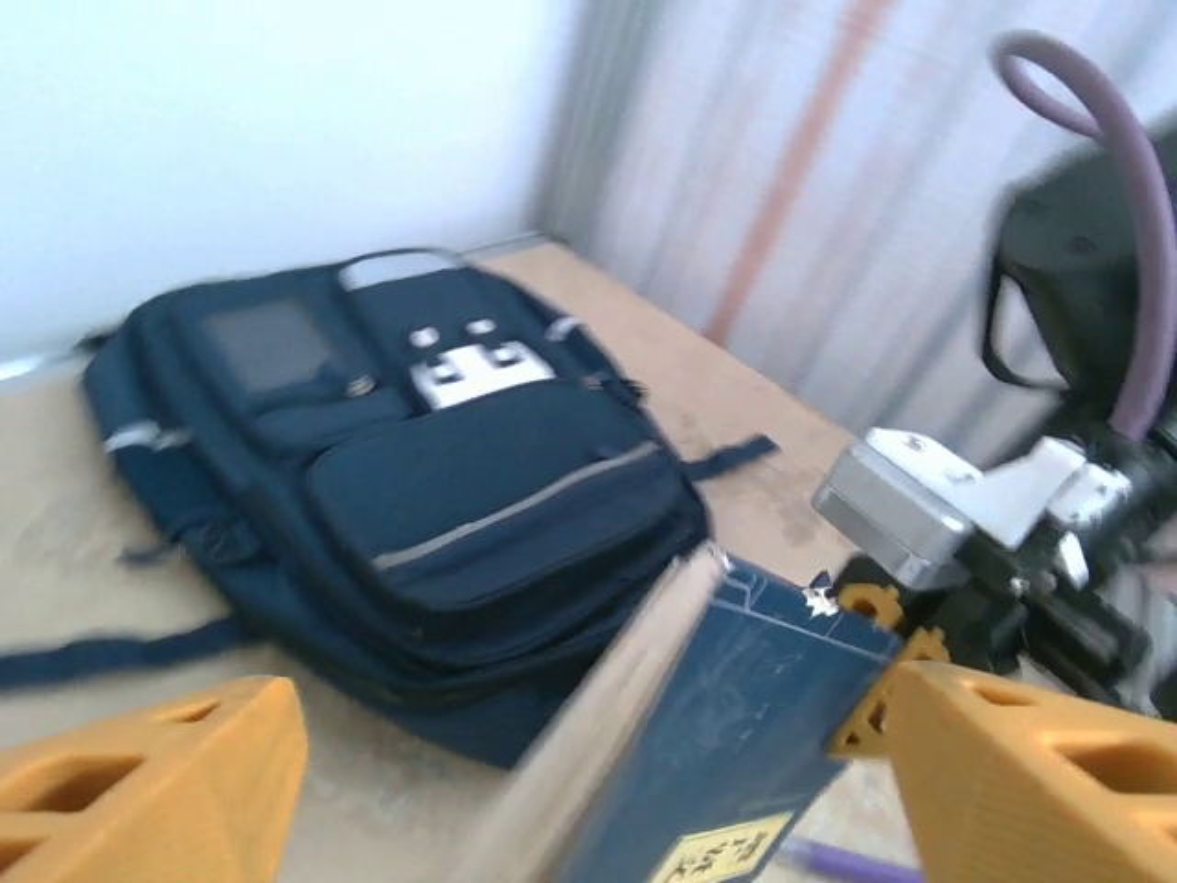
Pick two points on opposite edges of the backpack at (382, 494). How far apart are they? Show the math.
Physical span ≈ 37.9 cm
Opposite edges: (105, 450), (695, 544)
Span in the image = √((695 − 105)² + (544 − 450)²) = 597 px
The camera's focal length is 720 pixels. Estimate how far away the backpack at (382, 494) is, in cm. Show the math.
Depth = focal length × physical span ÷ span in the image = 720 × 37.9 ÷ 597 = 45.7 cm
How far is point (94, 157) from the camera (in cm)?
53.5
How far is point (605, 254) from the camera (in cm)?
98.1
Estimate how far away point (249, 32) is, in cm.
56.3
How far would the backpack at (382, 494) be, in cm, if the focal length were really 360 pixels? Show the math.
Depth = focal length × physical span ÷ span in the image = 360 × 37.9 ÷ 597 = 22.9 cm
